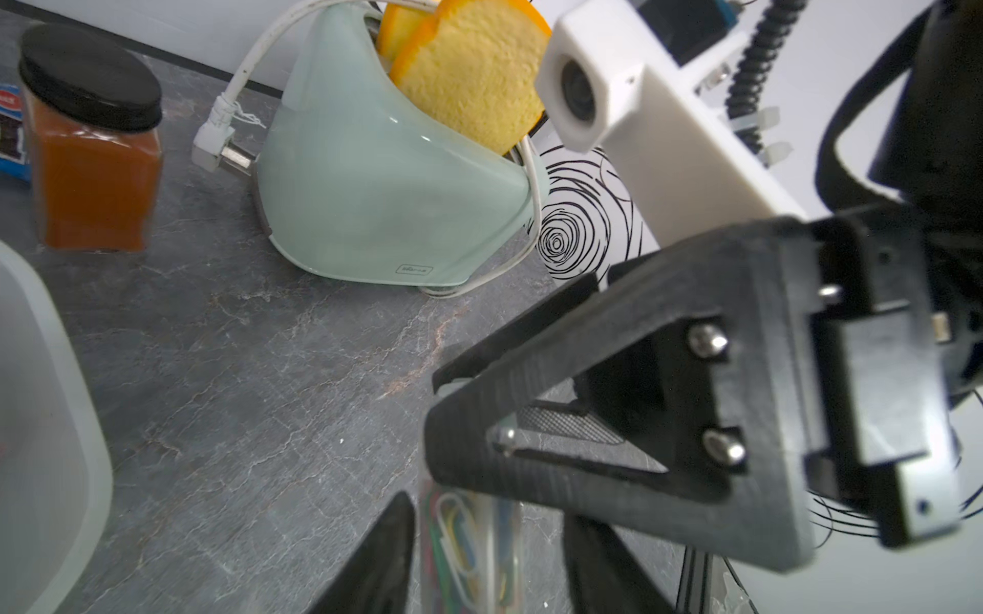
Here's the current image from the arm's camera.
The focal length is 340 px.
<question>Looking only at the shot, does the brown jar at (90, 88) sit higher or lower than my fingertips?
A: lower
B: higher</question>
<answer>B</answer>
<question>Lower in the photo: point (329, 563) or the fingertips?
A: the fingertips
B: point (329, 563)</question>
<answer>B</answer>
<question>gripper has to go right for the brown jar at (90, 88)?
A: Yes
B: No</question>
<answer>B</answer>
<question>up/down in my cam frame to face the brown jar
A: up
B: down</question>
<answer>A</answer>
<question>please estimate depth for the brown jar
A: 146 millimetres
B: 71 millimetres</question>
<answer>A</answer>
